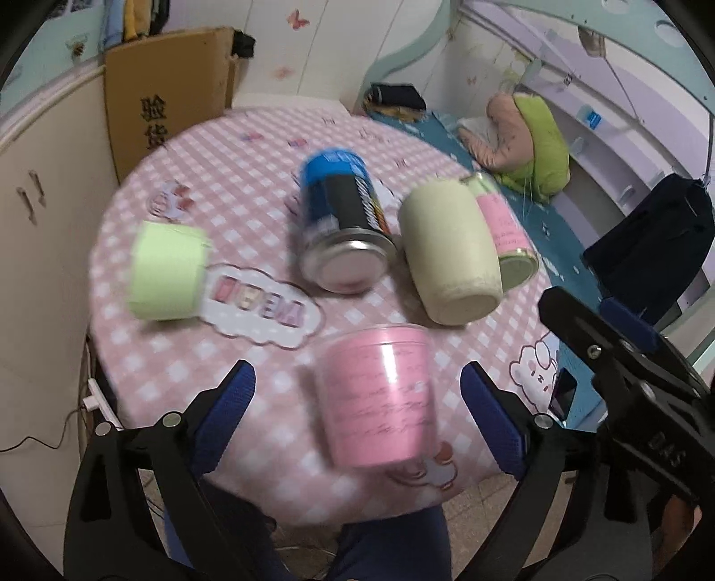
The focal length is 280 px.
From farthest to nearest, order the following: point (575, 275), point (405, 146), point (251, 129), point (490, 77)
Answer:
point (490, 77) → point (575, 275) → point (405, 146) → point (251, 129)

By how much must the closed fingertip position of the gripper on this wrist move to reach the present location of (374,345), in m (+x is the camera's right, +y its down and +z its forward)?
(0.007, -0.009, -0.011)

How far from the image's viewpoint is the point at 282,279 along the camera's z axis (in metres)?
0.201

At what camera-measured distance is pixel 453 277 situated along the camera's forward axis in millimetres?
175

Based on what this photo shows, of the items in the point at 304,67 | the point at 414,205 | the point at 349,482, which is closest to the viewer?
the point at 349,482

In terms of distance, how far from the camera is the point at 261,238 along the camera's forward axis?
8.58 inches

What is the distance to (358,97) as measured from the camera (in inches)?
55.65

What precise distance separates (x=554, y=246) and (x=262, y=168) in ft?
4.316

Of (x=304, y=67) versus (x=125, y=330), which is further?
(x=304, y=67)

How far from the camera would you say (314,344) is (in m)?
0.179

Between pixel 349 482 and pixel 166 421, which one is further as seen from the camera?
pixel 349 482

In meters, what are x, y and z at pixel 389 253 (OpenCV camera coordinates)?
(0.021, -0.022, 0.179)

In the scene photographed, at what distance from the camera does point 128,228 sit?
0.180 m

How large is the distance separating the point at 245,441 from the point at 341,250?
12.7 centimetres

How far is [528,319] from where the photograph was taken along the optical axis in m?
0.260

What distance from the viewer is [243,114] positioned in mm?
355

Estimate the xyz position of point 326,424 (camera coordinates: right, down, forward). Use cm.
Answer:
(-1.6, 6.9, 12.6)

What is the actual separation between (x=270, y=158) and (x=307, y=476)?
0.320 meters

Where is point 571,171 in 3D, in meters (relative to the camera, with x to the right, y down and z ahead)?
(1.380, -0.748, 1.248)

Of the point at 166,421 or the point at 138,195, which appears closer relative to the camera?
the point at 166,421

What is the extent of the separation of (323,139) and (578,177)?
175.4 cm

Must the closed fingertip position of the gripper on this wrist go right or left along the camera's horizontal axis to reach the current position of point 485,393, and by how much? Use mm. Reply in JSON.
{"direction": "right", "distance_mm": 47}

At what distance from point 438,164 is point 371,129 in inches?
5.24

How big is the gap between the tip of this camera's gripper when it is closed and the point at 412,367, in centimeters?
2.7

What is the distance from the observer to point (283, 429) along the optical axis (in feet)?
0.458

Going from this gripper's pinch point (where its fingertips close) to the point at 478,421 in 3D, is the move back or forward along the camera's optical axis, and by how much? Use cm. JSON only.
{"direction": "back", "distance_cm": 4.0}

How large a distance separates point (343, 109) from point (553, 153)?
1.206 metres
